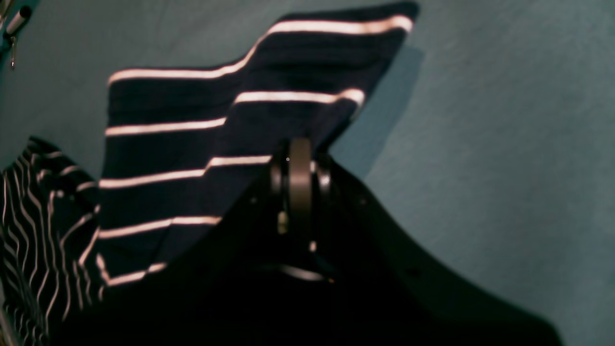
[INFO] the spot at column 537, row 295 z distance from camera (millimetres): 82
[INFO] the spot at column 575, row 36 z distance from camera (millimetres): 76
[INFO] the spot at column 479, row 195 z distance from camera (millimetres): 89
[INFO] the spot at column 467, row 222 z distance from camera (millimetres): 91
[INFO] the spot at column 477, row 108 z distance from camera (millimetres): 89
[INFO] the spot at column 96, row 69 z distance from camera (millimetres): 204
